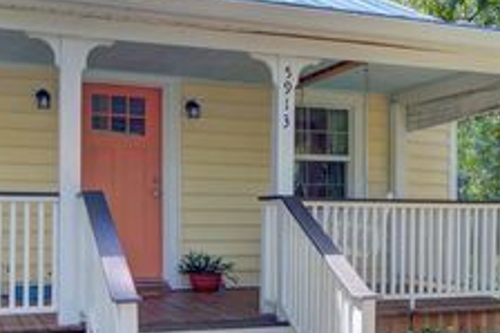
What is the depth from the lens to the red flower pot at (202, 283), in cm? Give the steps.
Edges: (188, 282), (222, 282)
Physical span parallel to the image plane ≈ 34.3 cm
Span in the image = 222 − 188 = 34 px
Focal length ≈ 720 px
Distance = focal length × physical span / span in the image = 720 × 34.3 / 34 = 726.4 cm
